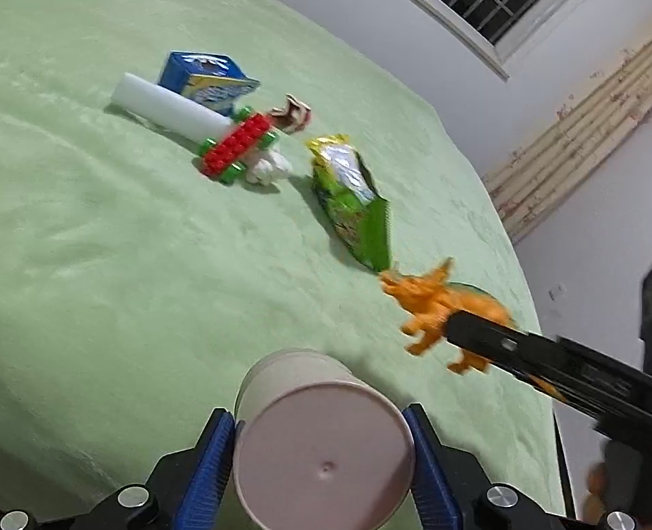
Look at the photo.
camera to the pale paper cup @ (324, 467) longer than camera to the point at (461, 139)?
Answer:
No.
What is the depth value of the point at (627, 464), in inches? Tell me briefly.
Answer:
Looks like 5.9 inches.
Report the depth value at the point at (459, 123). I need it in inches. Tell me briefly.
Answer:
About 88.6 inches from the camera.
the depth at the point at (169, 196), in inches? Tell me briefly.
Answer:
Around 10.5 inches.
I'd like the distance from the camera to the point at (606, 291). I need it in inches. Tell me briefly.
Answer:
66.3 inches.
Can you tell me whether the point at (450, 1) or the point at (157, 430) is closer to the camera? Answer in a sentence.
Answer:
The point at (157, 430) sits closer.
